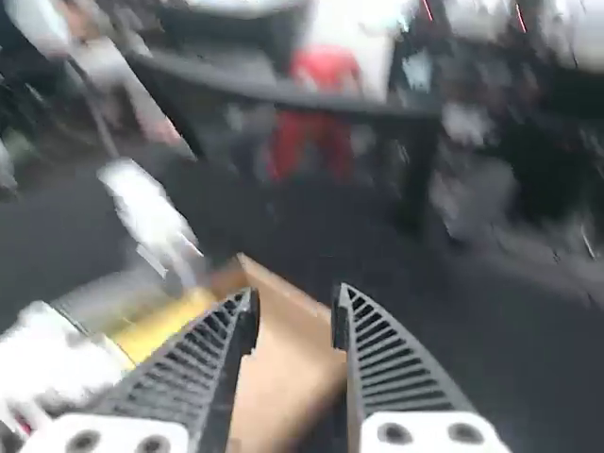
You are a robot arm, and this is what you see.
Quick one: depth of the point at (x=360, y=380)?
Looking through the camera, the point at (x=360, y=380) is about 9.1 cm away.

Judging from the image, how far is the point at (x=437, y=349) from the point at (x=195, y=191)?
Measured point to point, the point at (x=437, y=349) and the point at (x=195, y=191) are 37.9 cm apart.

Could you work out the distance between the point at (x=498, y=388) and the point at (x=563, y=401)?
In the real scene, the point at (x=498, y=388) and the point at (x=563, y=401) are separated by 5.4 cm, point to point.

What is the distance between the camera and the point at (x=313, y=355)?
In this image, the depth of the point at (x=313, y=355) is roughly 40.8 cm.

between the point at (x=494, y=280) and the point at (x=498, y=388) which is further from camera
Given the point at (x=494, y=280) and the point at (x=498, y=388), the farther one from the lens is the point at (x=494, y=280).

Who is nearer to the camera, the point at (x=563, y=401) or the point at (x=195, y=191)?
Between the point at (x=563, y=401) and the point at (x=195, y=191), the one that comes first in depth is the point at (x=563, y=401).

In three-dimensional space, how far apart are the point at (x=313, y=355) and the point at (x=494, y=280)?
The distance from the point at (x=313, y=355) to the point at (x=494, y=280) is 22.5 cm.

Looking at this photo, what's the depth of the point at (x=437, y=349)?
As far as I can tell, the point at (x=437, y=349) is 41.1 cm from the camera.

